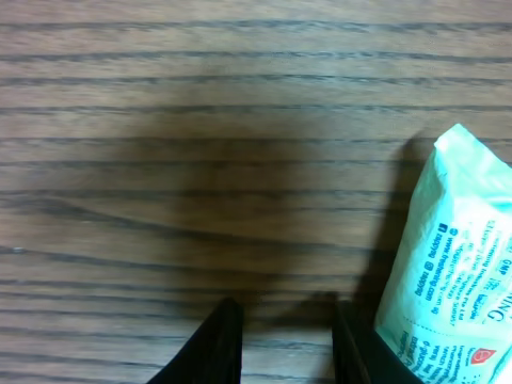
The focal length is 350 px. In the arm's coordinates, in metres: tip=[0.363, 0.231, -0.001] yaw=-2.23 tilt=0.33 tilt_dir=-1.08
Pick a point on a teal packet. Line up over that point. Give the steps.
Teal packet: pixel (510, 307)
Spot straight below the gripper: (294, 307)
Offset right in the picture ≈ 0.047 m
Offset up in the picture ≈ 0.010 m
Picture right, in the arm's axes = (cos(yaw), sin(yaw)) = (cos(-2.23), sin(-2.23)) = (-0.612, -0.790)
Picture up, in the arm's axes = (-sin(yaw), cos(yaw)) = (0.790, -0.612)
Move = offset right * picture right + offset up * picture up = 0.047 * (-0.612, -0.790) + 0.010 * (0.790, -0.612) = (-0.021, -0.043) m
New position = tip + move = (0.363, 0.231) + (-0.021, -0.043) = (0.342, 0.188) m
Distance to move = sqrt((-0.021)^2 + (-0.043)^2) = 0.048 m
Lined up already (within 0.02 m)? 0.048 >= 0.02, so no
